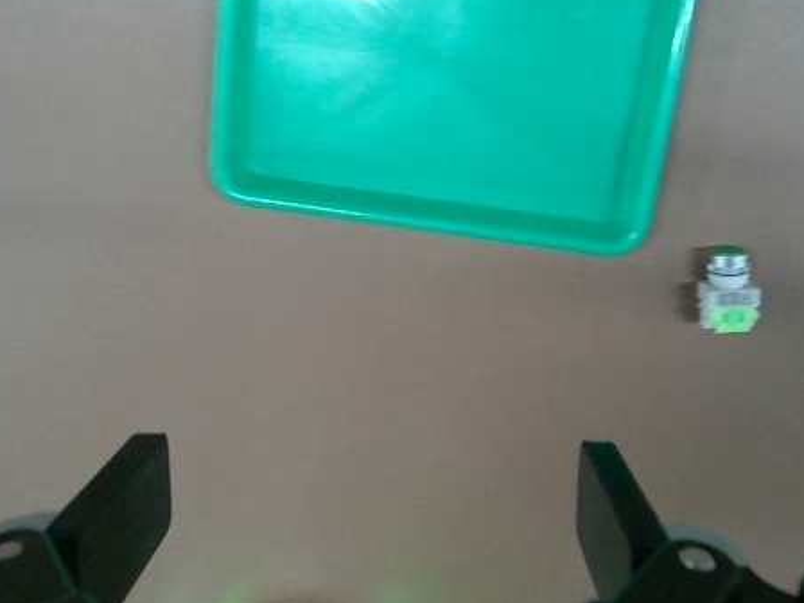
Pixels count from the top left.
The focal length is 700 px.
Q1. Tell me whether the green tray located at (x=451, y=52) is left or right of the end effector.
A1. right

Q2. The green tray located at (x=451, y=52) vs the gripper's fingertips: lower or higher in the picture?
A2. higher

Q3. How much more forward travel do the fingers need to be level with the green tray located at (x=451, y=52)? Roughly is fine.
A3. 38 centimetres

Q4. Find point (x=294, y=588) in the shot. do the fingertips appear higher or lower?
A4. higher

